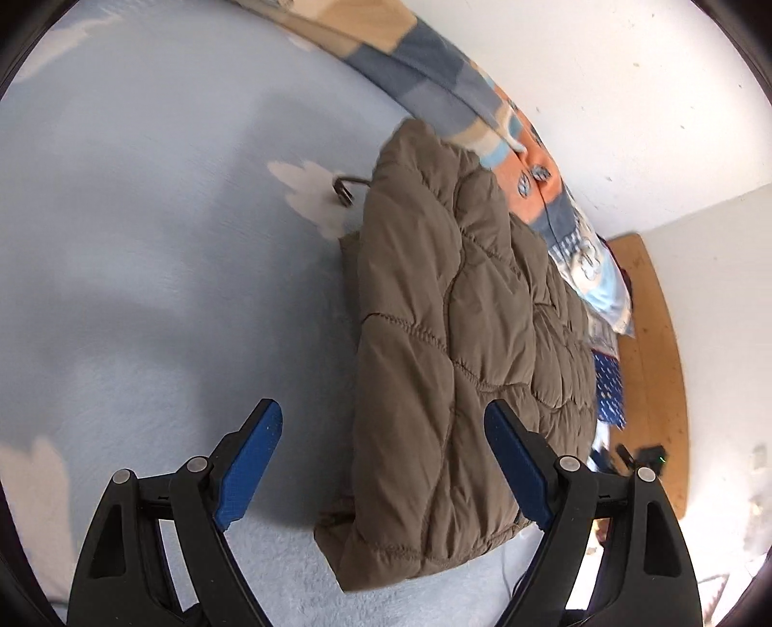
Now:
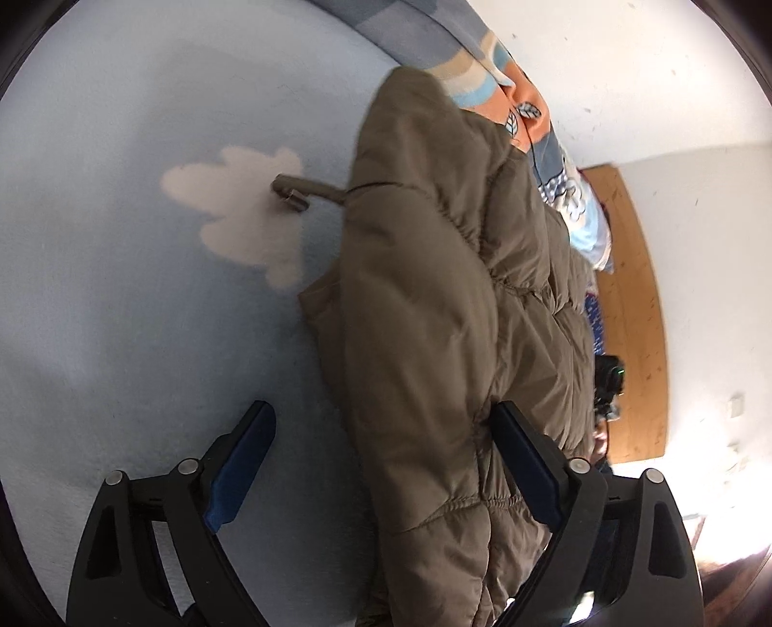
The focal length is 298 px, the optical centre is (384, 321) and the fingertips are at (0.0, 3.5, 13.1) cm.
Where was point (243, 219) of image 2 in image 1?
[310, 197]
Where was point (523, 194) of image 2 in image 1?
[485, 188]
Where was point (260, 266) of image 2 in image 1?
[316, 223]
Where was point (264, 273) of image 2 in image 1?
[318, 227]
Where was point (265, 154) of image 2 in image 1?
[328, 170]
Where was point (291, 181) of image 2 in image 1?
[342, 181]
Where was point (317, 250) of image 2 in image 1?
[352, 228]
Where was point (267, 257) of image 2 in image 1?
[321, 220]
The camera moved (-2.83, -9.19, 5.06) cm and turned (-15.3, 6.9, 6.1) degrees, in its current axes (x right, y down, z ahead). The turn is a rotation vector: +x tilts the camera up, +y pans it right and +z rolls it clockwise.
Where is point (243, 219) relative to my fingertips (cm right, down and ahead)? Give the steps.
Same point in image 1: (310, 197)
Lens distortion: too large to triangulate
Estimated depth ≈ 11.9 cm
Right of the camera ≈ -6.4 cm
Down from the camera ≈ -4.7 cm
From the fingertips = (right, down, depth) - fingertips = (-6.4, -4.7, 11.9) - (0.0, 3.5, 13.1) = (-6.4, -8.2, -1.2) cm
Between the fingers? no
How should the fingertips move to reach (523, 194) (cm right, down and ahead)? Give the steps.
Same point in image 1: (485, 188)
Lens distortion: too large to triangulate
Estimated depth ≈ 11.8 cm
Right of the camera ≈ 6.5 cm
Down from the camera ≈ -5.9 cm
From the fingertips = (right, down, depth) - fingertips = (6.5, -5.9, 11.8) - (0.0, 3.5, 13.1) = (6.5, -9.4, -1.3) cm
Between the fingers? no
